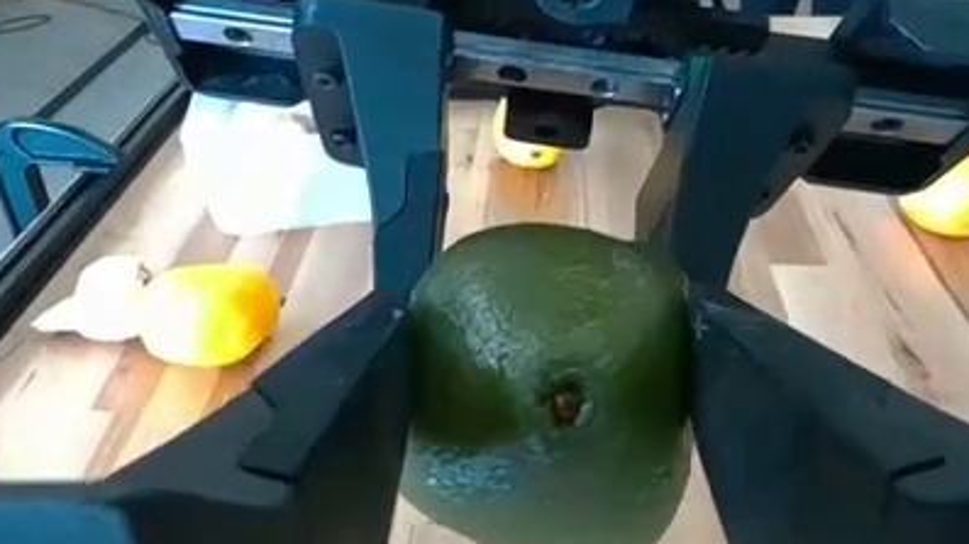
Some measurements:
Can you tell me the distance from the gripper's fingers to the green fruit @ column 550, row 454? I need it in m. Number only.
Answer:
0.018
